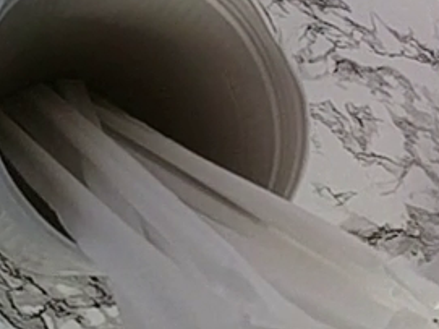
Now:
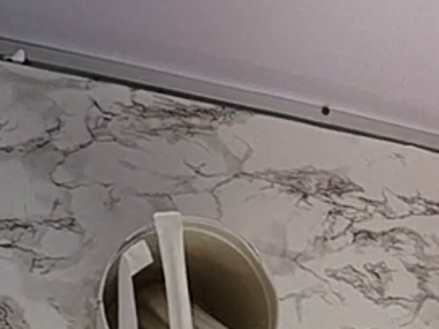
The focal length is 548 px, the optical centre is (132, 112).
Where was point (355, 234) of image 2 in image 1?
[338, 62]
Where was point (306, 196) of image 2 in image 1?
[281, 0]
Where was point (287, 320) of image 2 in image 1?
hidden
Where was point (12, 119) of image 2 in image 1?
out of view
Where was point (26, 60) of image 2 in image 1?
out of view
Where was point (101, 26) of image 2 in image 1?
out of view
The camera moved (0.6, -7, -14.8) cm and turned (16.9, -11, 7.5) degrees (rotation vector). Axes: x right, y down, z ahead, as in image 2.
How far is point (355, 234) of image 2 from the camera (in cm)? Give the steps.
Match in image 1: (338, 62)
Lens distortion: too large to triangulate
Depth by eye ~ 48.8 cm
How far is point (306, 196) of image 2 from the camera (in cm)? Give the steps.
Match in image 1: (281, 0)
Lens distortion: too large to triangulate
Depth by eye ~ 50.8 cm
